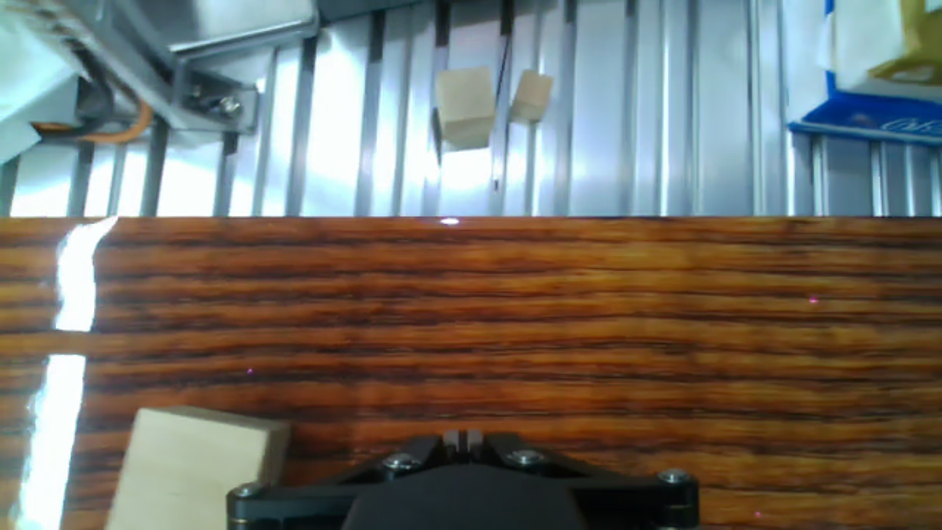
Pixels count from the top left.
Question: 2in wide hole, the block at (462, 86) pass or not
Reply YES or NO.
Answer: YES

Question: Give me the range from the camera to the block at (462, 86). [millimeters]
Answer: The block at (462, 86) sits about 380mm away.

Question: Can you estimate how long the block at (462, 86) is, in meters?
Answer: 0.046m end to end.

